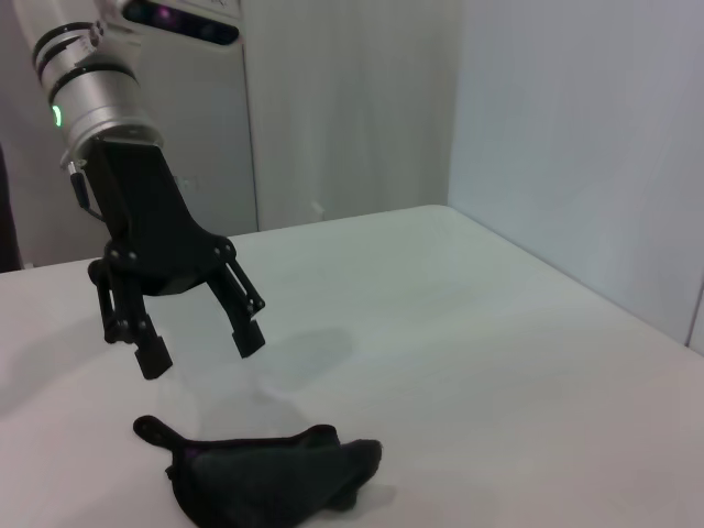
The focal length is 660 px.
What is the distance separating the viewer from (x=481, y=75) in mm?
764

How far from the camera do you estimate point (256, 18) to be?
175.4 centimetres

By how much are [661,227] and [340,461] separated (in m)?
0.358

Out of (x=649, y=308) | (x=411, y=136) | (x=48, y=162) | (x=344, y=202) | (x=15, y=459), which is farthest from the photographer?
(x=48, y=162)

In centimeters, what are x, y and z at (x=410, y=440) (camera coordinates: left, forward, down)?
(-3.6, 46.1, 12.1)

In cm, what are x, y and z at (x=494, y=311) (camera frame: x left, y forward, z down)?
(-12.7, 62.5, 4.3)

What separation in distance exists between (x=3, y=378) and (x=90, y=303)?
0.121m

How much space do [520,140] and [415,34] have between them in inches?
19.90

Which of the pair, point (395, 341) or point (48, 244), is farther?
point (48, 244)

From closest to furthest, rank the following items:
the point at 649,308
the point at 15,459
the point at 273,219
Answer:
the point at 15,459, the point at 649,308, the point at 273,219

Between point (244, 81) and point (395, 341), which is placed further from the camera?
point (244, 81)

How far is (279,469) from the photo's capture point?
393mm

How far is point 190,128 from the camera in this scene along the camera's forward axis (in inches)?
73.51

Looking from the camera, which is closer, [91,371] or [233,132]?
[91,371]

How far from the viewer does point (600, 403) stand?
19.87 inches

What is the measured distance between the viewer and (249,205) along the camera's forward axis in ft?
6.672

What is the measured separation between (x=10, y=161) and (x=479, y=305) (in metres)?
1.476

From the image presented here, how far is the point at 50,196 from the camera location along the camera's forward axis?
5.794 feet

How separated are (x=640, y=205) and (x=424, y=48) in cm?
64.2

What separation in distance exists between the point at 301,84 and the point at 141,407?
1226mm

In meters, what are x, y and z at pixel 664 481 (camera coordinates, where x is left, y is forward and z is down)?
(-0.196, 0.432, 0.138)

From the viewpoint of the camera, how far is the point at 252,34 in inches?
71.36

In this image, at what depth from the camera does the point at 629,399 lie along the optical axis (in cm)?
51.0
